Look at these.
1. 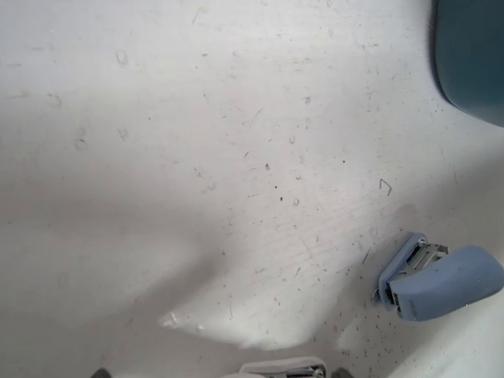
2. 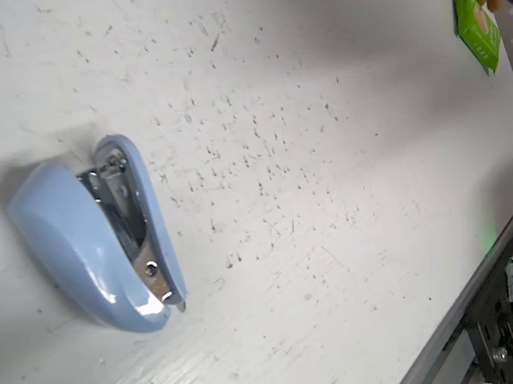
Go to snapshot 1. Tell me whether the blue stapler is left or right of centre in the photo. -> right
